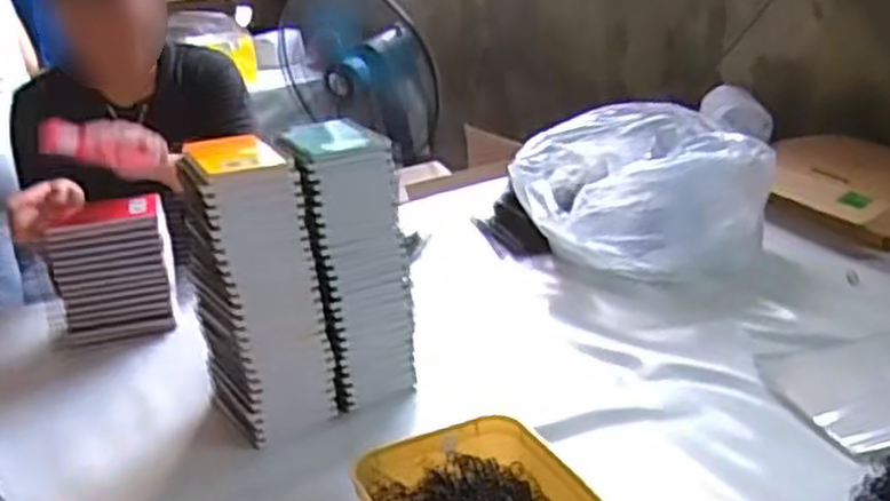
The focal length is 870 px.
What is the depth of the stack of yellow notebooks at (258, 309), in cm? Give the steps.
Opposite edges: (230, 136), (285, 438)
Actual size ≈ 31.3 cm
Apparent size = √((285 − 230)² + (438 − 136)²) = 307 px
Distance from the camera = focal length × actual size ÷ apparent size = 870 × 31.3 ÷ 307 = 88.7 cm
